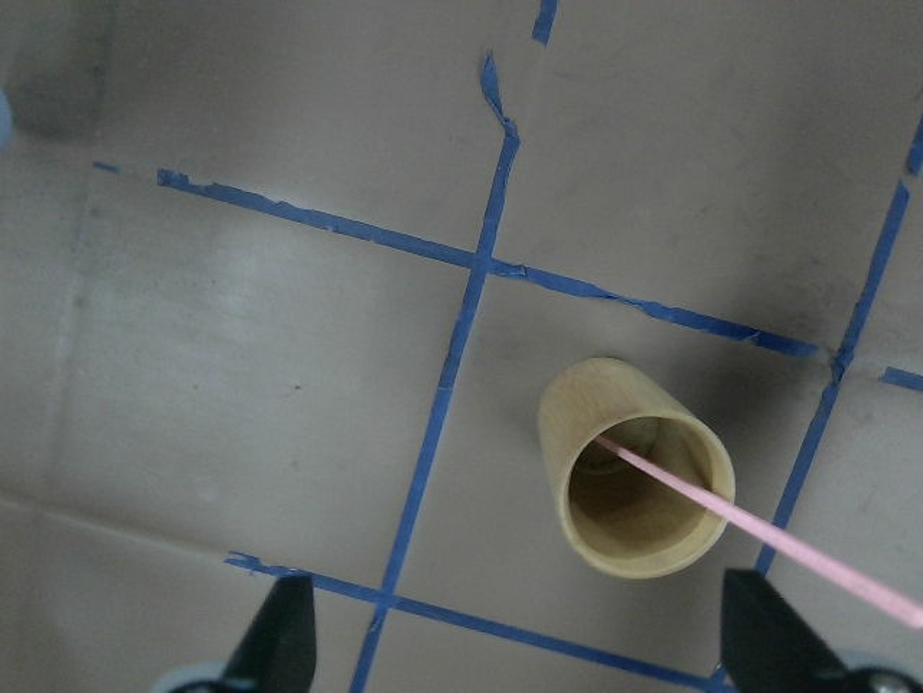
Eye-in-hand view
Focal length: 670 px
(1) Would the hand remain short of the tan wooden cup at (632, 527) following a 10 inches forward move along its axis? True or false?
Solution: False.
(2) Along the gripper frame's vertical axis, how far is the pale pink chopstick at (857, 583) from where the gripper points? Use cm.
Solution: The TCP, moving up or down in the tool frame to center on the pale pink chopstick at (857, 583), needs to go 3.7 centimeters down.
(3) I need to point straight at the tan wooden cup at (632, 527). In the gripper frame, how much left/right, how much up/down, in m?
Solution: Aligning the claw with the tan wooden cup at (632, 527) in the gripper's own frame takes 0.076 meters right and 0.055 meters down.
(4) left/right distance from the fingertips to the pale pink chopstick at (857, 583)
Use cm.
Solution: Around 13.4 centimeters right.
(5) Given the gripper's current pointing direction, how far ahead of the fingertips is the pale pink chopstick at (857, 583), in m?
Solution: 0.083 meters or so.
